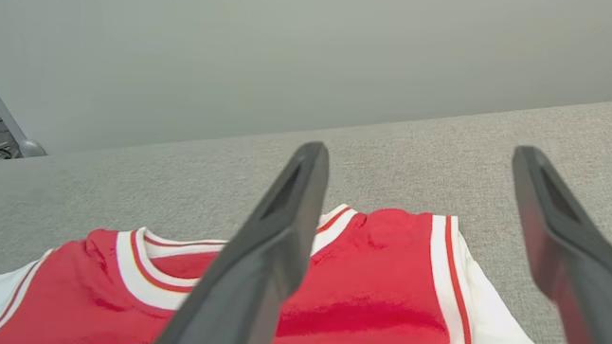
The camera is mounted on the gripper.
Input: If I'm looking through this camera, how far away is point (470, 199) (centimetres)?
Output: 32 cm.
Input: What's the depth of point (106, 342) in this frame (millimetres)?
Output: 291 mm.
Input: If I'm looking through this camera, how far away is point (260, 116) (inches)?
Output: 30 in.
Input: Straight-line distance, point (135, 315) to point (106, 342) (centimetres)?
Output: 2 cm.
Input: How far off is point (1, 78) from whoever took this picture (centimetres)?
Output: 88 cm.
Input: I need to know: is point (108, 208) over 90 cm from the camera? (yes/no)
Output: No.
